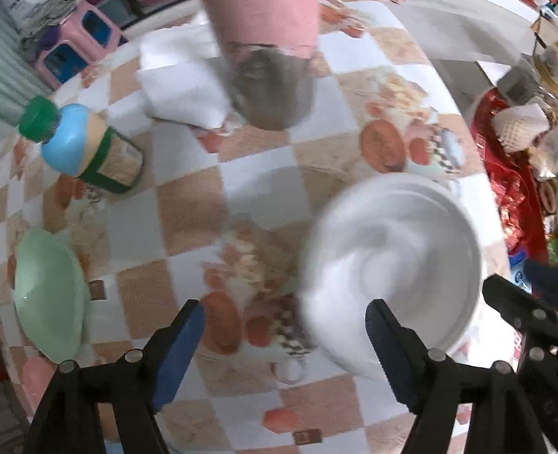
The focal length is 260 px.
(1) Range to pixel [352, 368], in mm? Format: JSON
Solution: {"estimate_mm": 136}
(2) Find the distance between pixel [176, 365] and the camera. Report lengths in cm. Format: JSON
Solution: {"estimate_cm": 8}
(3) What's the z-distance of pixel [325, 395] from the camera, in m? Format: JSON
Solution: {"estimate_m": 0.18}
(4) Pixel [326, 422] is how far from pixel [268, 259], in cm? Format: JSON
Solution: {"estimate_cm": 15}
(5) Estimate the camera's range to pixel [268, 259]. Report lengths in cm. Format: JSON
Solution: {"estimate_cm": 19}
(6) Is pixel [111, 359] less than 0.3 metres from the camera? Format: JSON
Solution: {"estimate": true}
